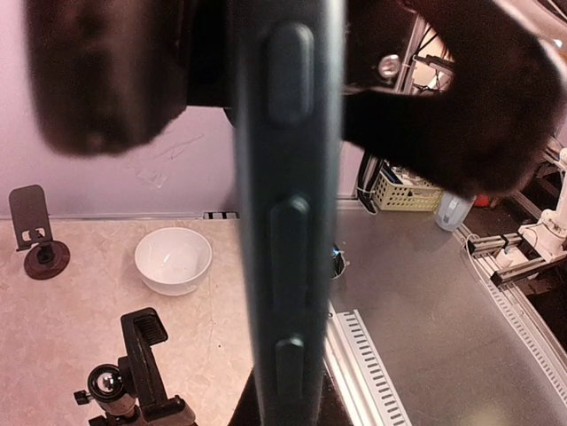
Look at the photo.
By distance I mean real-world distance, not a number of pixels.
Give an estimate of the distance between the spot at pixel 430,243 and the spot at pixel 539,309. 34.0 cm.
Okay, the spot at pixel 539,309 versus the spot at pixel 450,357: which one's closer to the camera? The spot at pixel 450,357.
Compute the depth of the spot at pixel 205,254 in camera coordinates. 47.2 cm.
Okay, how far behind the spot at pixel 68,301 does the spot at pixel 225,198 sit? 31.1 cm.
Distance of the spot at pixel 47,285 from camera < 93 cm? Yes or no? Yes.
